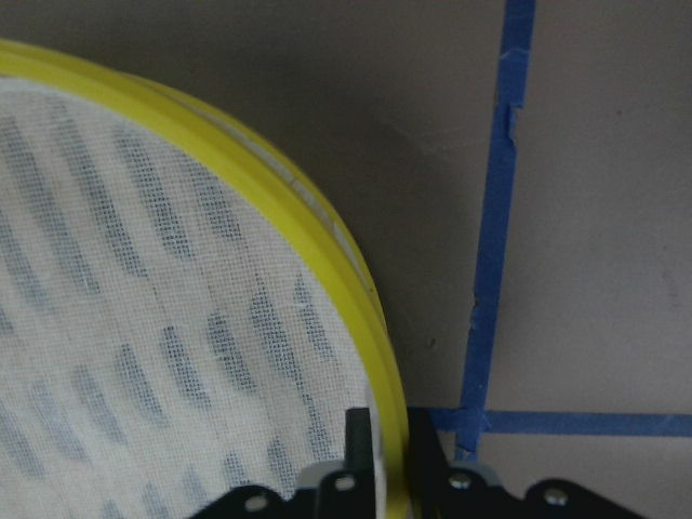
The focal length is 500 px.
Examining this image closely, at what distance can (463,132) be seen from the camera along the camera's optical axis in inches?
6.79

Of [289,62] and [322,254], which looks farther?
[289,62]

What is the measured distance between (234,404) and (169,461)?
3.2cm

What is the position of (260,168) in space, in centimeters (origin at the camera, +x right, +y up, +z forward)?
(-2.0, 2.0, 11.2)

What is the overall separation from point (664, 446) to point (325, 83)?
7.71 inches

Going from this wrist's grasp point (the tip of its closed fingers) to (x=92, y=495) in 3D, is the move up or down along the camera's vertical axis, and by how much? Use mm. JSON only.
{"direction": "down", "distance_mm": 26}

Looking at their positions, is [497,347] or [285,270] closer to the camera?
[285,270]

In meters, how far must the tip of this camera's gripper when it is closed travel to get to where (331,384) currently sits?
0.024

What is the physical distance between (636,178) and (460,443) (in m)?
0.120

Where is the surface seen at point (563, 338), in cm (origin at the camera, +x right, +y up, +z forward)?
(8.2, -3.0, 19.2)

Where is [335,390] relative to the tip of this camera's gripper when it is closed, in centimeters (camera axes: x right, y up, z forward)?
(-1.6, 1.5, 0.3)

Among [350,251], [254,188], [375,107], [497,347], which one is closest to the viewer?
[254,188]

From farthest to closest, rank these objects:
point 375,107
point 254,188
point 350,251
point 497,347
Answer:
1. point 497,347
2. point 375,107
3. point 350,251
4. point 254,188

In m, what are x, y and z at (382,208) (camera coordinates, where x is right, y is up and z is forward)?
(0.012, 0.018, 0.178)

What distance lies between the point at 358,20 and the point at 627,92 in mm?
94

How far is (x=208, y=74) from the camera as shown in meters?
0.166

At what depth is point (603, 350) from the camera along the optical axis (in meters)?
0.194

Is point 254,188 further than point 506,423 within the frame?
No

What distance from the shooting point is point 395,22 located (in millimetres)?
163

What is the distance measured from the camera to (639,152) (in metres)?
0.176

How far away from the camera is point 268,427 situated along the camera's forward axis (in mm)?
170

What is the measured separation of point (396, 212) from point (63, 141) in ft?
0.345

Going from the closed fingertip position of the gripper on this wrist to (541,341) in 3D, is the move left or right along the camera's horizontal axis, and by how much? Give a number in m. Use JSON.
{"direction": "right", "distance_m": 0.062}

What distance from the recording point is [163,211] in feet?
0.488

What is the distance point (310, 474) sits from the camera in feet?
0.402

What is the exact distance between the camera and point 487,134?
0.567 feet

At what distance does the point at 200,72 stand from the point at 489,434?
17.2cm
